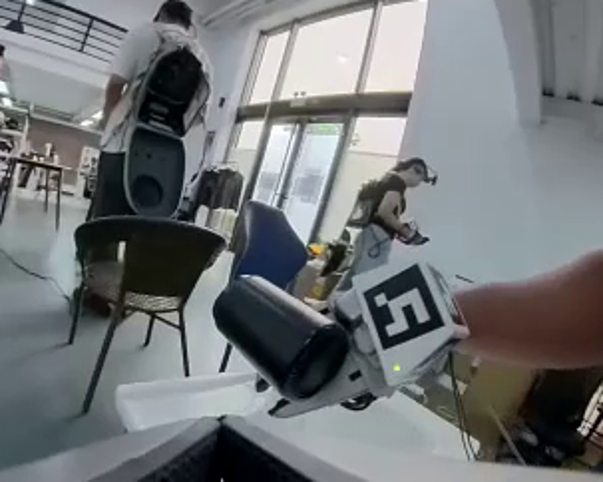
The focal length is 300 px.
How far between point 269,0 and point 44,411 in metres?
6.151

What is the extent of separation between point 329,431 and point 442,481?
0.218 m

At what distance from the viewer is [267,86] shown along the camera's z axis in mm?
5127

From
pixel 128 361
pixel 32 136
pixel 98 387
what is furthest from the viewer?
pixel 32 136

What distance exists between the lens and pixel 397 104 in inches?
141.22

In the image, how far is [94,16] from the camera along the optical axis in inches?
147.39

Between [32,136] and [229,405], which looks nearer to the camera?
[229,405]

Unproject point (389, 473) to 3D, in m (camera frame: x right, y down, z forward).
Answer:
(0.162, 0.364, 0.422)

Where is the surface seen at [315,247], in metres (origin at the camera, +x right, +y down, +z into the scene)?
(0.171, 0.083, 3.715)

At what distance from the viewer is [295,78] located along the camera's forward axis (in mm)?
4773

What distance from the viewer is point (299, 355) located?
0.225 m

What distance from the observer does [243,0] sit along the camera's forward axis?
4554mm

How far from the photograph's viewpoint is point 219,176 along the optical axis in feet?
15.422

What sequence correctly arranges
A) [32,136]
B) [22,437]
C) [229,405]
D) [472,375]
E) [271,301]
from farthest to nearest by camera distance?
[32,136]
[472,375]
[22,437]
[229,405]
[271,301]

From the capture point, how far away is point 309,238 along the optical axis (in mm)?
4214

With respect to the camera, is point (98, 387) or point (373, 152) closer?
point (98, 387)

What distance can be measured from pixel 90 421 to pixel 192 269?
61.8cm

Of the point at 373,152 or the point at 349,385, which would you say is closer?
the point at 349,385

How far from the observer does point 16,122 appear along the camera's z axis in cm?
354.4

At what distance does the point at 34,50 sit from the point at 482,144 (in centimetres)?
632.0

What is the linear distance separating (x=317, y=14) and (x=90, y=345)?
18.702ft

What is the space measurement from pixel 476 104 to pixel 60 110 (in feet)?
24.245

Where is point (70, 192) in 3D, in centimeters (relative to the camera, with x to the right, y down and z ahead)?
(-448.2, -106.2, 478.6)
